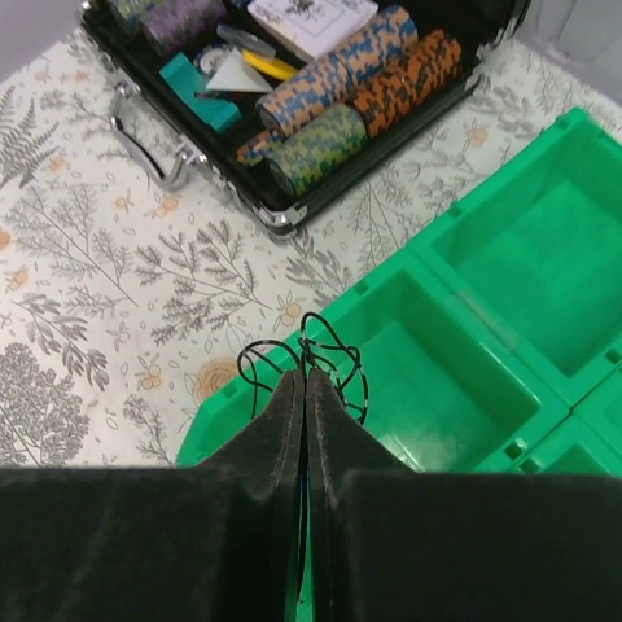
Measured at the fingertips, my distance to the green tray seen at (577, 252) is 282 millimetres.
